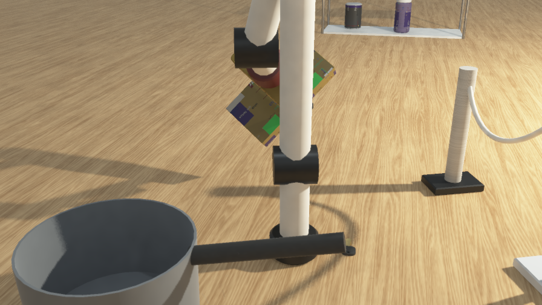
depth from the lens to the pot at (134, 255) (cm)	71.9
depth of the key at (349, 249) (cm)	77.7
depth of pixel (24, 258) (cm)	60.2
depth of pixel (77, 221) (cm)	67.4
